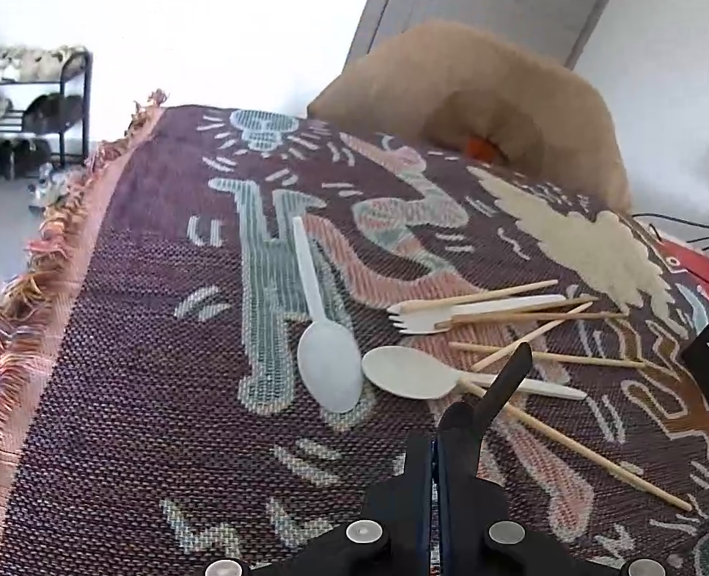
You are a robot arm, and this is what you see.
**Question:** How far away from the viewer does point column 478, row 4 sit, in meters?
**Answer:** 1.395 m

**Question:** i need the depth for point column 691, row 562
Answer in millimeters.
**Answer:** 175 mm

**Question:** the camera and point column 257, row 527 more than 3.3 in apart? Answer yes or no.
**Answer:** yes

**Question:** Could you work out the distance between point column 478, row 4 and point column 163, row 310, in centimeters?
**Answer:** 166.5 cm

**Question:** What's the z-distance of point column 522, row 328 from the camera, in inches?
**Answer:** 12.1 in

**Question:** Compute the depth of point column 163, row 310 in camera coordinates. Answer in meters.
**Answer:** 0.234 m

